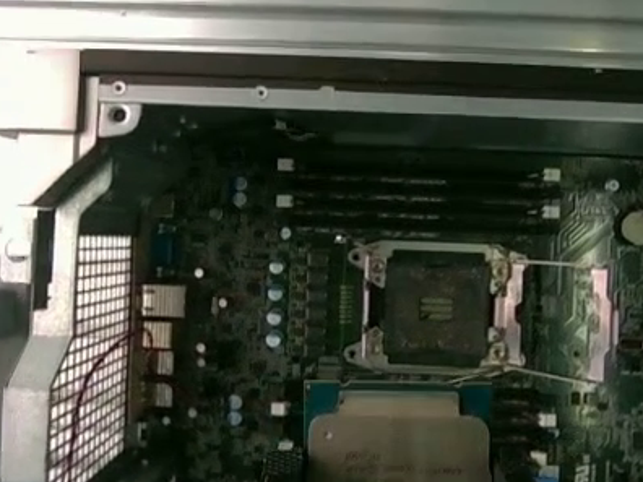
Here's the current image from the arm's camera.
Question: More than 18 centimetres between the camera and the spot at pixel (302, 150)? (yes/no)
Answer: yes

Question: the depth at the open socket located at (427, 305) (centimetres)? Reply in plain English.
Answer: From the look of it, the open socket located at (427, 305) is 36.6 centimetres from the camera.

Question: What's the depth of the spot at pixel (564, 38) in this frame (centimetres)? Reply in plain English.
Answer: In camera coordinates, the spot at pixel (564, 38) has a depth of 38.5 centimetres.

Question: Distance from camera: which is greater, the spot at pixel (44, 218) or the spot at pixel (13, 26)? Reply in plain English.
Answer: Between the spot at pixel (44, 218) and the spot at pixel (13, 26), the greater distance from the camera belongs to the spot at pixel (13, 26).

